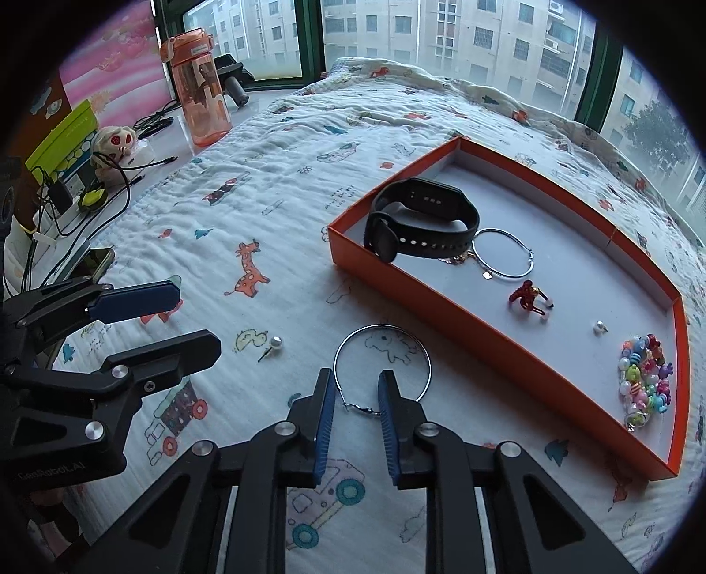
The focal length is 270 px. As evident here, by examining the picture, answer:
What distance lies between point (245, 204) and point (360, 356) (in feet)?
0.563

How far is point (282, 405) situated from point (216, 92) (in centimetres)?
46.2

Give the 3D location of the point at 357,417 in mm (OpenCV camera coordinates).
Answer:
(1, 54, 123)

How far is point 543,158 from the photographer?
0.267m

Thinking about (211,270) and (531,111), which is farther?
(531,111)

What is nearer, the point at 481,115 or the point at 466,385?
the point at 466,385

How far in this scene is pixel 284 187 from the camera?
226 millimetres

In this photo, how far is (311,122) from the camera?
0.290 m

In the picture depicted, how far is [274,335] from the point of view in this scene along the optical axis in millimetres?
148

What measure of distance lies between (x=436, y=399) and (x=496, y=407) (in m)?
0.034

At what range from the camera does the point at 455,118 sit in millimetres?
310

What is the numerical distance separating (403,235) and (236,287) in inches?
4.35

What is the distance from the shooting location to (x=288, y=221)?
0.651 feet

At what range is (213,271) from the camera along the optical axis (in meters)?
0.174

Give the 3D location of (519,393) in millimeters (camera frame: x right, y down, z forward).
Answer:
(91, 48, 124)

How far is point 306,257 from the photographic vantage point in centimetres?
17.8

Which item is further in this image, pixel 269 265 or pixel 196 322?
pixel 269 265
